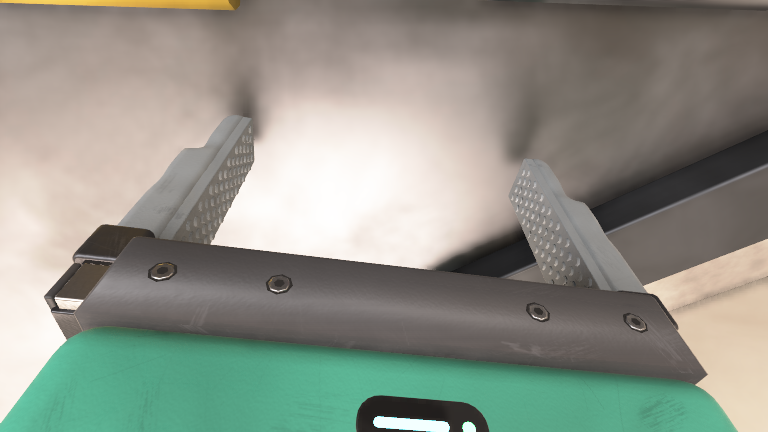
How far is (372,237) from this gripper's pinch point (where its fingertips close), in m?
0.05

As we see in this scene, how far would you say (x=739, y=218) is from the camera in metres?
0.18

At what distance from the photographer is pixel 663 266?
0.20 metres

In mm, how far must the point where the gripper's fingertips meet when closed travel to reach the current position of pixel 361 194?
29

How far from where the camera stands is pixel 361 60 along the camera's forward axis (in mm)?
148

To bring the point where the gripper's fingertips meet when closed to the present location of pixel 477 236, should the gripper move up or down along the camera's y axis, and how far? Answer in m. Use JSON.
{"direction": "down", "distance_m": 0.035}

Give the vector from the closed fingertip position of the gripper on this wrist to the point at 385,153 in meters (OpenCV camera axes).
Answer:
(-0.001, -0.004, 0.010)

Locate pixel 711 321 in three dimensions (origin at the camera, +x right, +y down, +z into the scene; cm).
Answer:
(119.9, 38.6, 142.1)

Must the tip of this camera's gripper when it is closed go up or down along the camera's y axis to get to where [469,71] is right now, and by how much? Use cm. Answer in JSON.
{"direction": "up", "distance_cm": 3.3}

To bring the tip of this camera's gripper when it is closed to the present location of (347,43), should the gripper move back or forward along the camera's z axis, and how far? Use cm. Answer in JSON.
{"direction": "back", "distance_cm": 1.9}

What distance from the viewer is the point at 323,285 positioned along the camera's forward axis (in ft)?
0.24

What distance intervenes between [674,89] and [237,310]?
18.8 centimetres

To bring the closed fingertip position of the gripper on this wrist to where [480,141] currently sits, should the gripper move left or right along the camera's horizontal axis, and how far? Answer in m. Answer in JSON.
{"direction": "right", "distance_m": 0.041}

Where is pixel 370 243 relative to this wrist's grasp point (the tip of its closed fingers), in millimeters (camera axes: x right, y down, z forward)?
(-9, 38, 41)

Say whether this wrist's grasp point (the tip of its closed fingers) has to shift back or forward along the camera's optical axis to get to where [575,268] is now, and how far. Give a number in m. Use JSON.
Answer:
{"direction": "back", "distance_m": 0.046}

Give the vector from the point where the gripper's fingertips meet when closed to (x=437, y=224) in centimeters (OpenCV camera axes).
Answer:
(2.5, 2.8, 3.5)

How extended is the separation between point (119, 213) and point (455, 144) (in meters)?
0.16

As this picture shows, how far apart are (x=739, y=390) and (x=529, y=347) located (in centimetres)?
171.5

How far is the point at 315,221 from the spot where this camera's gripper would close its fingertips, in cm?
5.4

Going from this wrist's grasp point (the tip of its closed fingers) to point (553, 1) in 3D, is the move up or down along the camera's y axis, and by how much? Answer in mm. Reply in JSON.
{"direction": "up", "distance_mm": 46}
